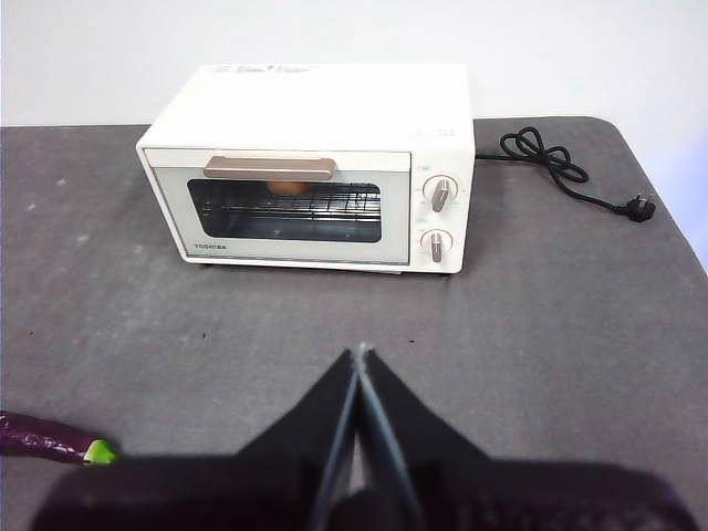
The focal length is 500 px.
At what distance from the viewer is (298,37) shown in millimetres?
860

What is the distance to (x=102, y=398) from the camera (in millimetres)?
539

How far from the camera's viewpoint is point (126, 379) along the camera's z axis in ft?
1.825

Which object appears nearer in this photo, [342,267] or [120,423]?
[120,423]

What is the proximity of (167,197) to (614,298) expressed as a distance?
553mm

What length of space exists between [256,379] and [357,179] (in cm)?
24.7

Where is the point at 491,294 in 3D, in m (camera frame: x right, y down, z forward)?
(0.163, 0.039, 0.632)

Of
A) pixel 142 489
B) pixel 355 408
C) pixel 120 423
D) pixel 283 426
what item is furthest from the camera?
pixel 120 423

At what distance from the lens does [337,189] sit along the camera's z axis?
0.571 meters

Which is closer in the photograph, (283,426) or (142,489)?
(142,489)

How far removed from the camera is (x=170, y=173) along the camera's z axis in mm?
557

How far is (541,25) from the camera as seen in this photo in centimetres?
83.6

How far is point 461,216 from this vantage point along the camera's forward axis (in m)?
0.558

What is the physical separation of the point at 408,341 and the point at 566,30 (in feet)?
2.023

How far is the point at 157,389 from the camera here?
546mm

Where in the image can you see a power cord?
[559,167]

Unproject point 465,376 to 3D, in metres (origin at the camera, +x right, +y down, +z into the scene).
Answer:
(0.112, 0.124, 0.547)

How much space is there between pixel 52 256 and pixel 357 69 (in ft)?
1.631
